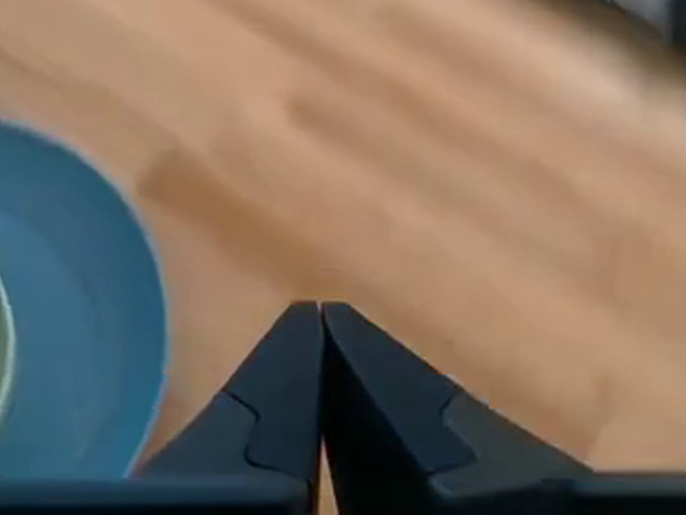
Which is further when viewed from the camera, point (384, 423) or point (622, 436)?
point (622, 436)

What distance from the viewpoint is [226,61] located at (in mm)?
440

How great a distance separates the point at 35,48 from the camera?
420mm

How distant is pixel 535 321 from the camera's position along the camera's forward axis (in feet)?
1.384

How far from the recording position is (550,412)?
407mm

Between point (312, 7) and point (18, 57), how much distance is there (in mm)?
195

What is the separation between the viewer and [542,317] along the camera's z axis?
0.423 meters

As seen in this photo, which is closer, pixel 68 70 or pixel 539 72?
pixel 68 70

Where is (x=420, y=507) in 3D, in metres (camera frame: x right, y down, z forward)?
(0.006, 0.021, 0.062)

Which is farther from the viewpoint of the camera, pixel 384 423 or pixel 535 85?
pixel 535 85

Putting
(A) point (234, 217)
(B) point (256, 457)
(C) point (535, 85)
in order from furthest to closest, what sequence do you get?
(C) point (535, 85) → (A) point (234, 217) → (B) point (256, 457)

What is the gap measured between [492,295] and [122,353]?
0.697 ft

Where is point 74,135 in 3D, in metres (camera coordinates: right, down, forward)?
(-0.163, -0.074, 0.407)

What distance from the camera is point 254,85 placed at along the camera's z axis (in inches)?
17.28

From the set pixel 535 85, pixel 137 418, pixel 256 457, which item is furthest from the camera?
pixel 535 85

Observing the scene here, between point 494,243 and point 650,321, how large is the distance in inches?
3.88

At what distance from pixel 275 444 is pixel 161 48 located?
1.362 ft

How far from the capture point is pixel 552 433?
403mm

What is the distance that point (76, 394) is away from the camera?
360mm

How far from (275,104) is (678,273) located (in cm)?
26.3

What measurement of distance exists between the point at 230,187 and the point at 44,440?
0.568ft

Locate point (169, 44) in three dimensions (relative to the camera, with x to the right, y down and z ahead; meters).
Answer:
(-0.112, -0.138, 0.437)

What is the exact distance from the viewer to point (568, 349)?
1.378ft
